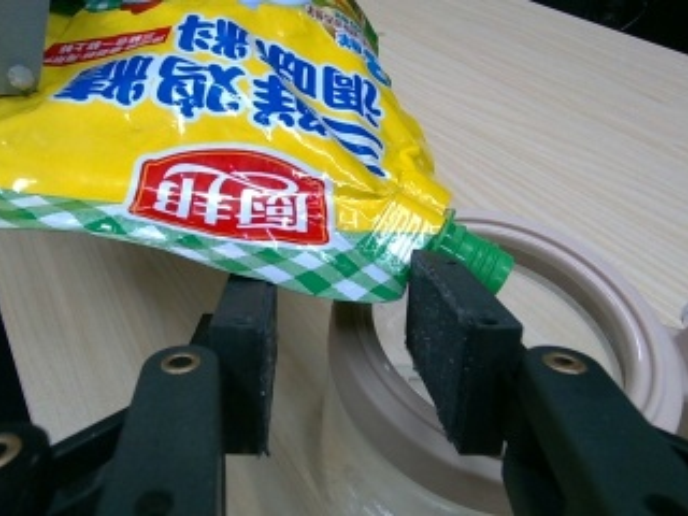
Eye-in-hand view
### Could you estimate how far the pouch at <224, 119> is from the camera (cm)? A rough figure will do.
~11cm

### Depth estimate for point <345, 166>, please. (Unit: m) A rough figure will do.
~0.11m

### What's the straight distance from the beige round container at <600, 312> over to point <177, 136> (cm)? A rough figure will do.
~12cm

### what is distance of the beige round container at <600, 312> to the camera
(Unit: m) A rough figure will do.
~0.13m

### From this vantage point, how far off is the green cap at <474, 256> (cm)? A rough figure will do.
~10cm

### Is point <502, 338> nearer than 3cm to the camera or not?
No

